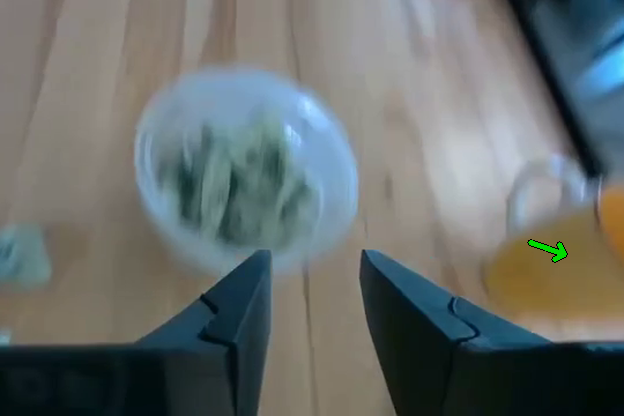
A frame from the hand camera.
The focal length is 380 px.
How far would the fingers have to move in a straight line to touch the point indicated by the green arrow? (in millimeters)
209

